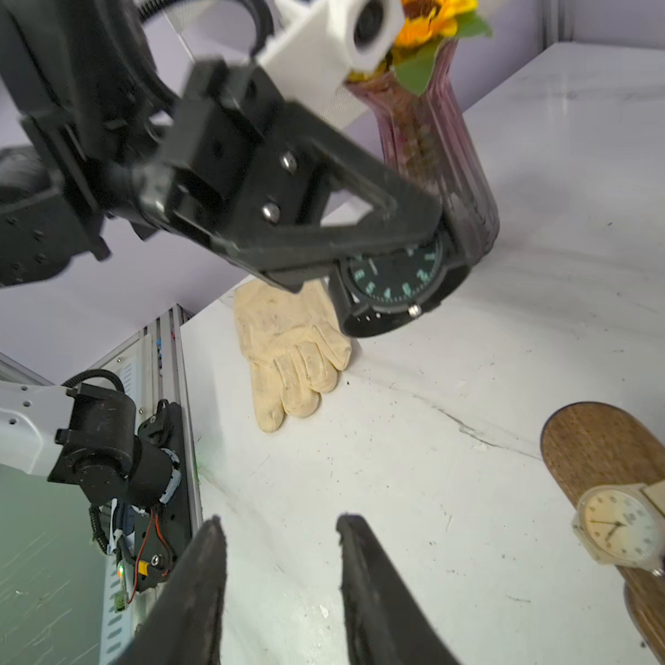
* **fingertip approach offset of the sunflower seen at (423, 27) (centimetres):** 23.3
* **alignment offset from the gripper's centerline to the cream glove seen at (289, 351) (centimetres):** right: 1.0, down: 14.3
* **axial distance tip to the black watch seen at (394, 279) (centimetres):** 8.1
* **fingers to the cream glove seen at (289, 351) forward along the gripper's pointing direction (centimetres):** 33.3
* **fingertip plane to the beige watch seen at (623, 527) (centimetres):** 5.3
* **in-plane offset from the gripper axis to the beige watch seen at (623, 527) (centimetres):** right: 15.8, down: 6.7
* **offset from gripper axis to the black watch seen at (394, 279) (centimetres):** right: 4.6, up: 3.6
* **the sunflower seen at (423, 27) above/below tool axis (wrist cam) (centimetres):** up: 14.0
